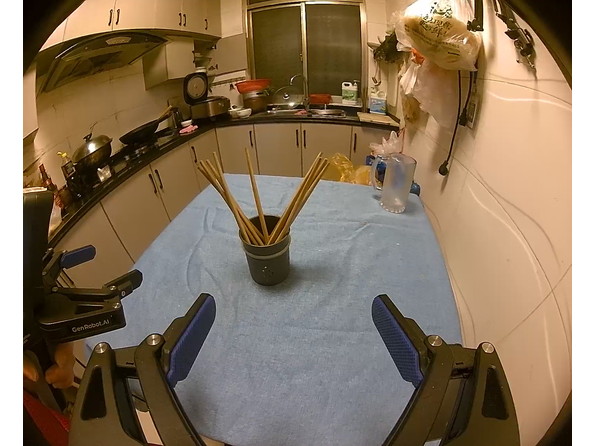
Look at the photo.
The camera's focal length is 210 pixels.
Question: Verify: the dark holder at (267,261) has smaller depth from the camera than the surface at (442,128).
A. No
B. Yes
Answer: B.

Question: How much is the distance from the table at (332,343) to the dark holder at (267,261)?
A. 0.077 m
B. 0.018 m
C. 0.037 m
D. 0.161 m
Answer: D.

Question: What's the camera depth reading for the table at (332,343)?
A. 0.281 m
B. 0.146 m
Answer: A.

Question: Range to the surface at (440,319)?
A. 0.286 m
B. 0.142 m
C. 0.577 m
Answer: A.

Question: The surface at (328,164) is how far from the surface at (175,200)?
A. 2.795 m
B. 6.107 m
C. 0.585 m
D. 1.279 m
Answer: D.

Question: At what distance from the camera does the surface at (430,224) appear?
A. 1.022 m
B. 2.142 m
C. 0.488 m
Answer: C.

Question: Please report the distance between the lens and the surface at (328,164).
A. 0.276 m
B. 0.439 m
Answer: A.

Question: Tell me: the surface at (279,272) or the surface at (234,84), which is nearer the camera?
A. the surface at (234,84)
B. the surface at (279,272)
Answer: B.

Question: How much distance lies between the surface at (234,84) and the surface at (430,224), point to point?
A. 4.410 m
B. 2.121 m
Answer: B.

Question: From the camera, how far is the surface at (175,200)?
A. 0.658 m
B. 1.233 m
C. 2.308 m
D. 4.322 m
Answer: B.

